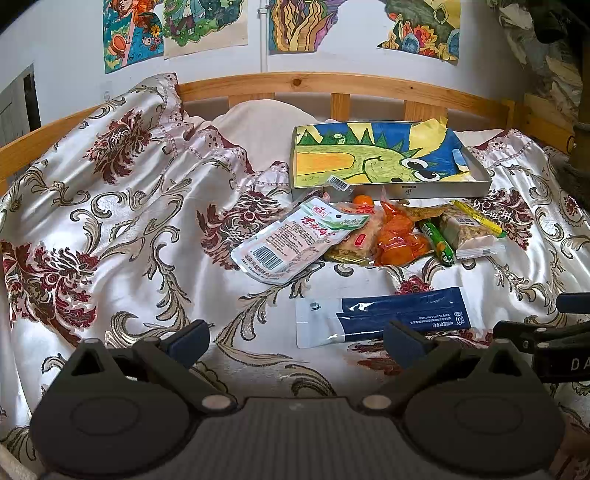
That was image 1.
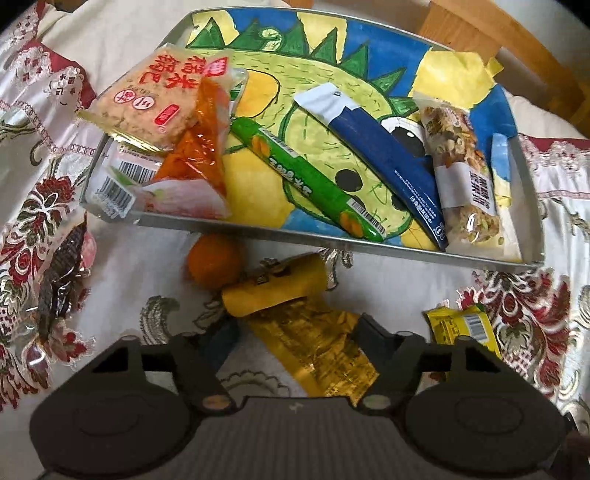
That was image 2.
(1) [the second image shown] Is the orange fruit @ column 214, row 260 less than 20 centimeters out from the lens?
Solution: Yes
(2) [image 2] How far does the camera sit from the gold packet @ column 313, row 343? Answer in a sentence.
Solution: I'd estimate 14 centimeters.
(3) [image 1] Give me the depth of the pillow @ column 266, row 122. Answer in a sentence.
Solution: It's about 55 centimeters away.
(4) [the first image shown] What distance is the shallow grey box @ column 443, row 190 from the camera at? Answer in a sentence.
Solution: It's 39 centimeters away.
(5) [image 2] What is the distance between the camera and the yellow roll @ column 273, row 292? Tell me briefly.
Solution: Approximately 14 centimeters.
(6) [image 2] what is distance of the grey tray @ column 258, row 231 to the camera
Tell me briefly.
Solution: Approximately 15 centimeters.
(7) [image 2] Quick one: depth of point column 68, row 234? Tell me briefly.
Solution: 12 centimeters, roughly.
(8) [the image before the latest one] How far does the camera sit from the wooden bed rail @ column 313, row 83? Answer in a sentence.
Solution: The camera is 56 centimeters from the wooden bed rail @ column 313, row 83.
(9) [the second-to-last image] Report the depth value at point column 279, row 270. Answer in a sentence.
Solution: I'd say 29 centimeters.
